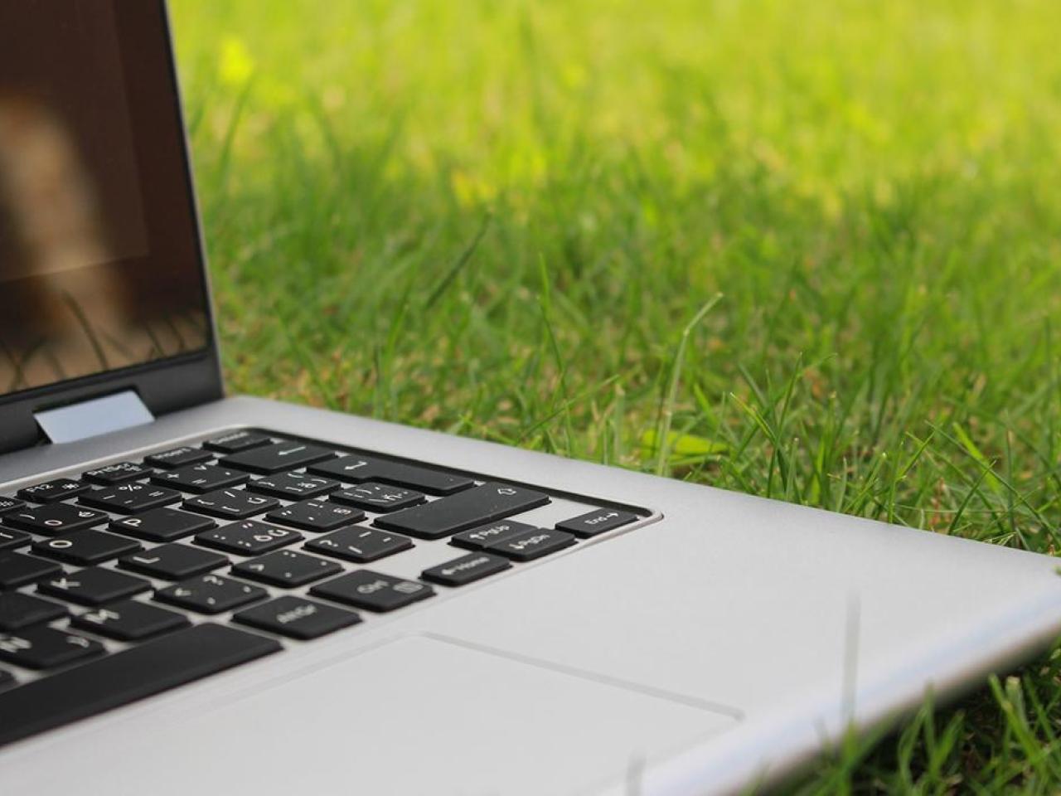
<question>between the spot at (902, 432) and the spot at (438, 502) which is further from camera
Format: JSON</question>
<answer>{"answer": "spot at (902, 432)"}</answer>
<question>Quick one: depth of the spot at (472, 580) in inches? A rough figure will do. Format: JSON</question>
<answer>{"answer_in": 18}</answer>
<question>Which sits further from the lens, the spot at (698, 528) or the laptop hinge? Format: JSON</question>
<answer>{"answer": "laptop hinge"}</answer>
<question>distance from camera to the shift key at (462, 511) in inches? A rough figure will do. Format: JSON</question>
<answer>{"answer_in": 19}</answer>
